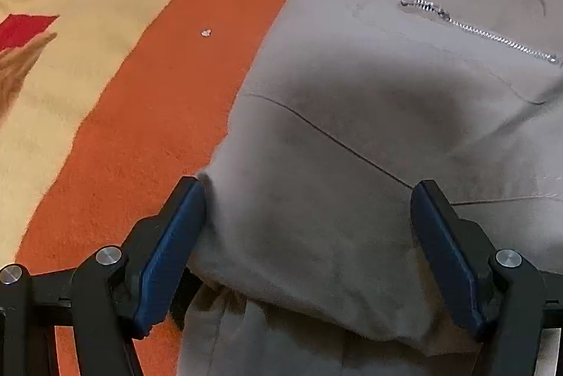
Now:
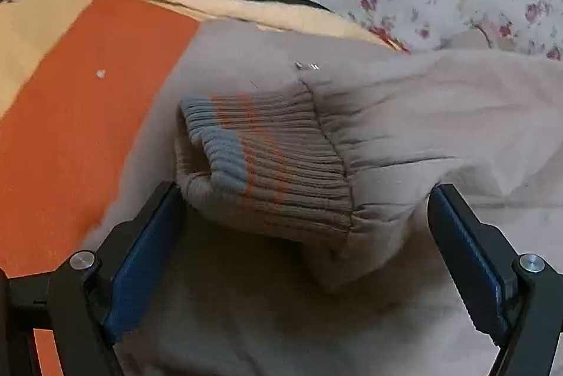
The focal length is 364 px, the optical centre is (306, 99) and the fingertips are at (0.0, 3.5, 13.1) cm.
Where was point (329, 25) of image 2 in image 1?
out of view
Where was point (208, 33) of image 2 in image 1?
out of view
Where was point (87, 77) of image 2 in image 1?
[192, 37]
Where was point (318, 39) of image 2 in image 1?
out of view
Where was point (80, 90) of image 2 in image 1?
[185, 50]
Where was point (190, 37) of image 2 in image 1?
out of view
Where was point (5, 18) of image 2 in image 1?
[105, 3]
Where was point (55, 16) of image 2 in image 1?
out of view
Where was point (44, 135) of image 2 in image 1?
[152, 94]
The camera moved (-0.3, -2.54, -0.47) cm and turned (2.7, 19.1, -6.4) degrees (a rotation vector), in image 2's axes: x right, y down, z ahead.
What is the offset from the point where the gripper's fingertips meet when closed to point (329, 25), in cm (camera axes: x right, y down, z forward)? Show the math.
Same point in image 1: out of view, so can't triangulate
Estimated depth ~ 28.3 cm
Right of the camera ~ 1.9 cm
Down from the camera ~ -5.9 cm
From the fingertips = (right, down, depth) - fingertips = (1.9, -5.9, 28.3) - (0.0, 3.5, 13.1) = (1.9, -9.4, 15.2) cm
Would closing now pinch that exact spot? no
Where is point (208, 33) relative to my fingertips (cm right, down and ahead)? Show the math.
Same point in image 1: out of view, so can't triangulate
Estimated depth ~ 21.6 cm
Right of the camera ~ -6.0 cm
Down from the camera ~ -4.1 cm
From the fingertips = (right, down, depth) - fingertips = (-6.0, -4.1, 21.6) - (0.0, 3.5, 13.1) = (-6.0, -7.6, 8.5) cm
Would closing now pinch that exact spot? no
